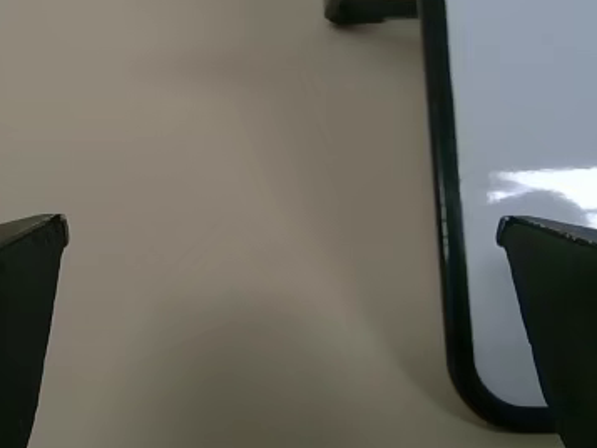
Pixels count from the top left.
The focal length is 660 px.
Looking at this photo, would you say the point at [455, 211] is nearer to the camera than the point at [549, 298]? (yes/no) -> No.
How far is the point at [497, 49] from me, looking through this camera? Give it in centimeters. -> 14.2 centimeters.
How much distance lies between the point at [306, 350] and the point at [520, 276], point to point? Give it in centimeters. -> 5.5 centimeters.
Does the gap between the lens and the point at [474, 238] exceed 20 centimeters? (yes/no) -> No.
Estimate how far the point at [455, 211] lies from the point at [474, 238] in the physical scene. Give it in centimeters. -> 0.6 centimeters.
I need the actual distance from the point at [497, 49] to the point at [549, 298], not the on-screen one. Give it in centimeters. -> 6.7 centimeters.
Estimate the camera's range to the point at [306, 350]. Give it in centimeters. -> 14.4 centimeters.
